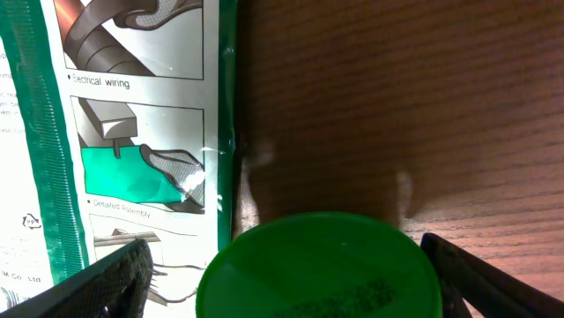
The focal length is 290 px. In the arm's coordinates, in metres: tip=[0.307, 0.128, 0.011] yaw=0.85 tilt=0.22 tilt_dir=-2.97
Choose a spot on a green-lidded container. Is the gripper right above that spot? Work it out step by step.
Green-lidded container: at (320, 264)
Where the gripper would land: (278, 262)
Gap right in the image ≈ 0.013 m
Gap up in the image ≈ 0.008 m
Image right, in the arm's axes = (cos(yaw), sin(yaw)) = (cos(0.85), sin(0.85)) = (0.660, 0.751)
Image up, in the arm's axes = (-sin(yaw), cos(yaw)) = (-0.751, 0.660)
Move = gap right × image right + gap up × image up = 0.013 × (0.660, 0.751) + 0.008 × (-0.751, 0.660) = (0.003, 0.015) m
New position = tip + move = (0.307, 0.128) + (0.003, 0.015) = (0.310, 0.143) m
Length of the move = √(0.003² + 0.015²) = 0.015 m
Lined up (within 0.02 m)? 0.015 < 0.02, so yes
